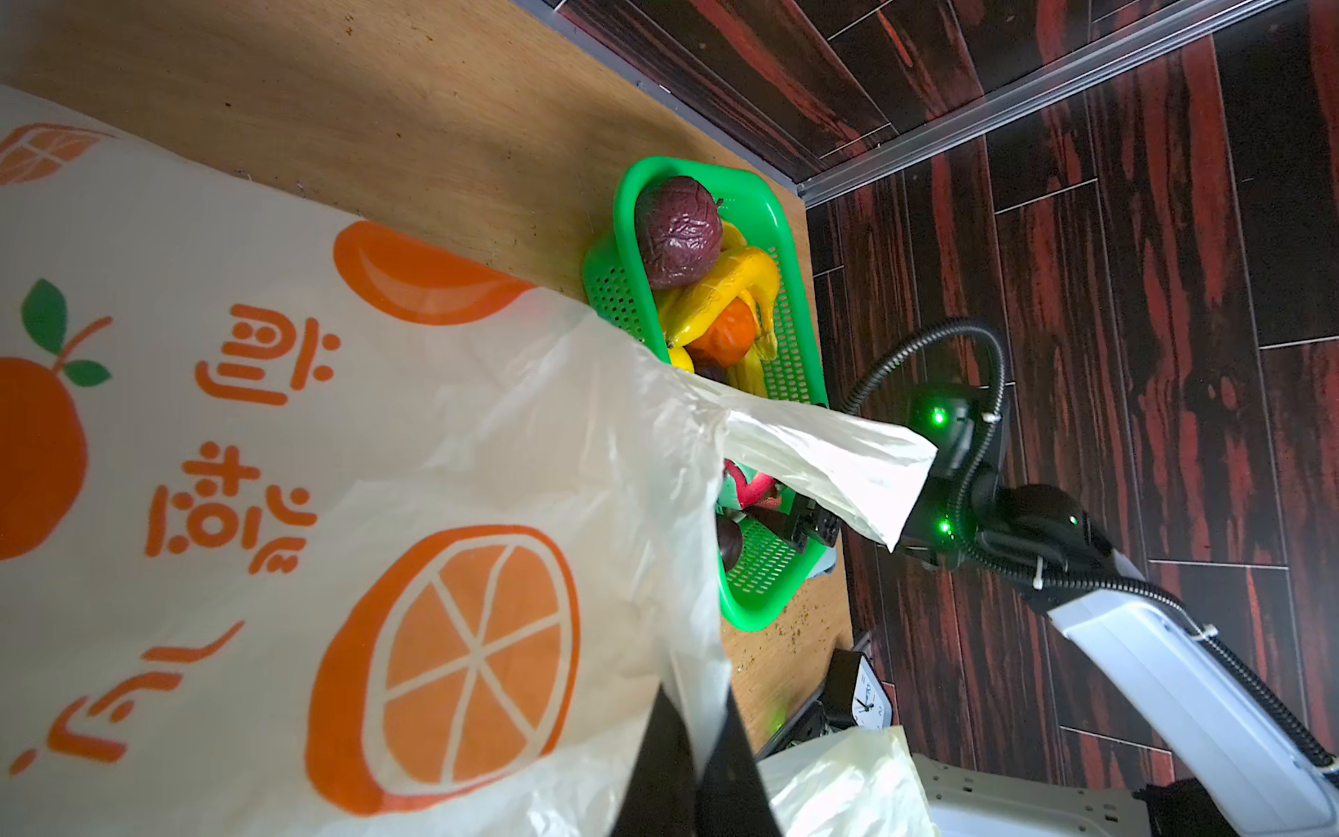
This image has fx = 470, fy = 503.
Q: Would a ruler show the wrinkled dark purple ball at <676, 219> as wider than 0.1 meters? Reply YES or NO.
A: NO
Q: What's the range from the camera to the wrinkled dark purple ball at <676, 219> (m)?
A: approx. 0.338 meters
